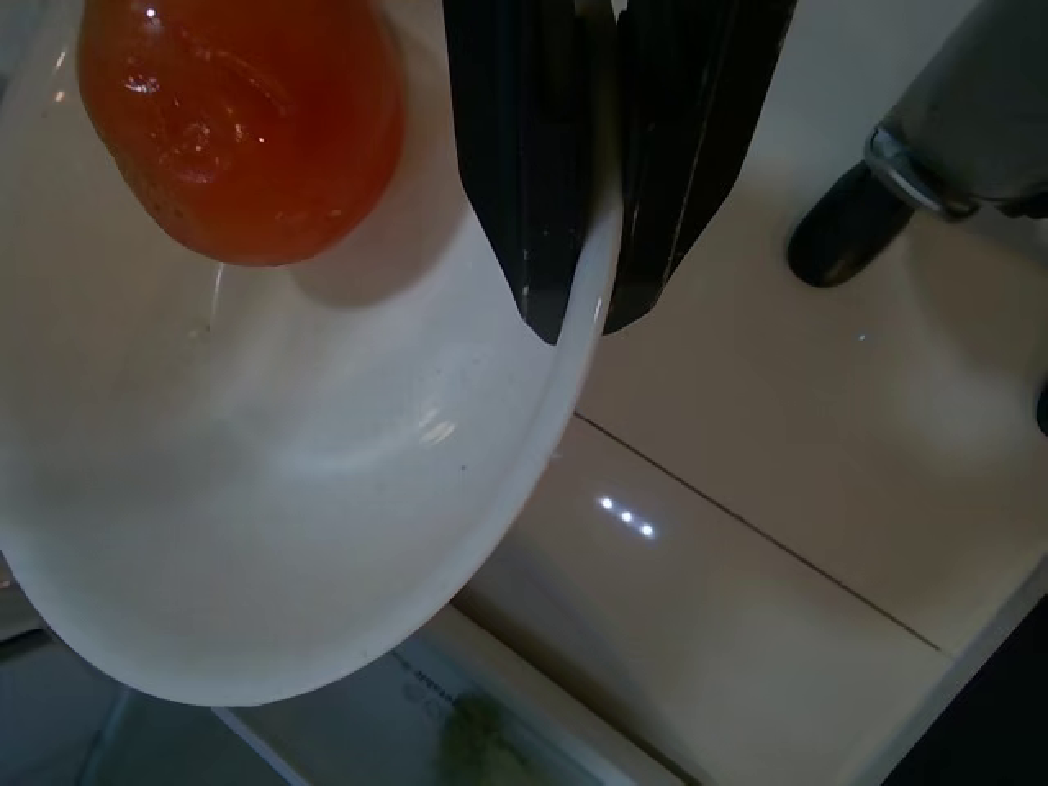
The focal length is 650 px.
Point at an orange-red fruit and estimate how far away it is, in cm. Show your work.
Location: (239, 123)
Edge pixels: (97, 133), (403, 133)
Size in the image = 403 - 97 = 306 px
Physical size: about 5.3 cm
Distance = focal length * physical size / size in the image = 650 * 5.3 / 306 = 11.3 cm
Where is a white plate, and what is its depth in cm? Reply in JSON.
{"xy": [297, 493], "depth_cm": 14.4}
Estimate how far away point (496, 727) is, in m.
0.54
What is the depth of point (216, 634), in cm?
11.1
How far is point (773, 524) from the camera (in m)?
0.58
